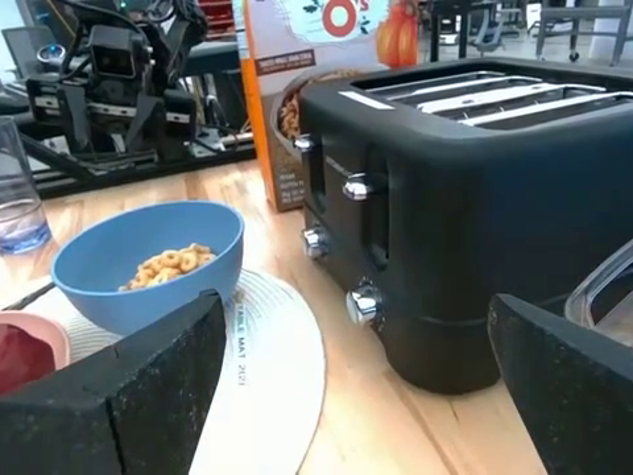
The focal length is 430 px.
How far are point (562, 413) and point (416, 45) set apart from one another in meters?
0.514

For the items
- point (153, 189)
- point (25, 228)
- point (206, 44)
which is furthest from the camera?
point (206, 44)

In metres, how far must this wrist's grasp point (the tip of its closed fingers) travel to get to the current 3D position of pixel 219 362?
0.036

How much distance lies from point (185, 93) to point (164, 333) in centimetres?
52.2

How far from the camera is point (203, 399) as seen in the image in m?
0.094

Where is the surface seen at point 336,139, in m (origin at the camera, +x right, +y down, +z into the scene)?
(0.015, -0.072, 0.316)

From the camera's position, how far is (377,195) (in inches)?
10.87

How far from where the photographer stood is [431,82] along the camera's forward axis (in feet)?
1.330

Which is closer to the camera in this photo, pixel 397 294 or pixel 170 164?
pixel 397 294

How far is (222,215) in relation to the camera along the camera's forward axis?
400 mm

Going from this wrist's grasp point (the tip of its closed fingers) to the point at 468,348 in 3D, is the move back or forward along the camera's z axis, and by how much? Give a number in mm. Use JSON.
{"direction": "forward", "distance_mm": 152}

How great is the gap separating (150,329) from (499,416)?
252 mm

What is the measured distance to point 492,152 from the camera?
213mm

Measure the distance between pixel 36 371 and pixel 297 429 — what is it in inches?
6.87

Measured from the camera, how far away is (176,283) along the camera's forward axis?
29.8cm

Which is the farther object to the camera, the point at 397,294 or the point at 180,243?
the point at 180,243

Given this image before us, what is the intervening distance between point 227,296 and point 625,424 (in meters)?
0.310

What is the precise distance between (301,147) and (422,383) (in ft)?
0.665

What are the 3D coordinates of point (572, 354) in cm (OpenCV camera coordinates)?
(4.6, 2.1, 7.6)

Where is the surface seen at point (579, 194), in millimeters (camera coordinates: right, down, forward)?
(149, -24, 240)

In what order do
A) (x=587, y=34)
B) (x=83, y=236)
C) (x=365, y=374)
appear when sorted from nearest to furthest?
1. (x=365, y=374)
2. (x=83, y=236)
3. (x=587, y=34)

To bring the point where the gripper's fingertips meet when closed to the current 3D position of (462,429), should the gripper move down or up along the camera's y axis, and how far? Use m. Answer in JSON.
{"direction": "down", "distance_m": 0.098}

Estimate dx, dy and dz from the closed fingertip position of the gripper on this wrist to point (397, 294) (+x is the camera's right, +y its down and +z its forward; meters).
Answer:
(0.042, 0.018, 0.166)

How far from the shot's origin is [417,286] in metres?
0.256

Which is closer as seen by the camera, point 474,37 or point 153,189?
point 153,189

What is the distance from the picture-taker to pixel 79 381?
62 millimetres

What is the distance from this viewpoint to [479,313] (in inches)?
9.92
